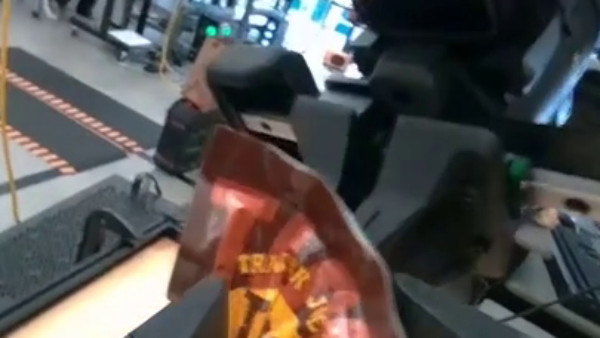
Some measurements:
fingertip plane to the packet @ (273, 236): 1.4 cm
